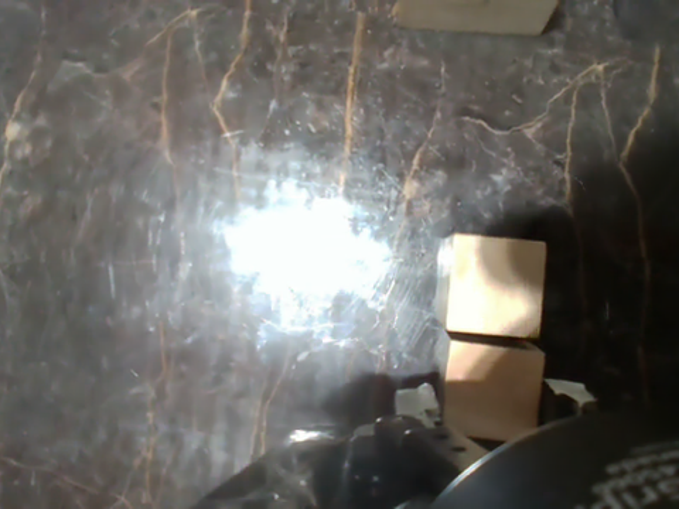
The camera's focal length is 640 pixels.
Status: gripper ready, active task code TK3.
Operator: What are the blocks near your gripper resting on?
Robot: They are resting on a dark, shiny, marble-like surface with brownish veins.
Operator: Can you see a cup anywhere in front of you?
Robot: No, there is no cup in view.
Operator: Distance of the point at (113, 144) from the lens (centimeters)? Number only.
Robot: 24.1
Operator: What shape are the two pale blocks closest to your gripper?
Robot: Cube-shaped
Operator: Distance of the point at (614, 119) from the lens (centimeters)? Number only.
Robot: 22.5
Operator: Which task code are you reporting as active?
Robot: The active task code is TK3.
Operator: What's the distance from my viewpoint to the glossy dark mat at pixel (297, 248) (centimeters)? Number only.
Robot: 23.4
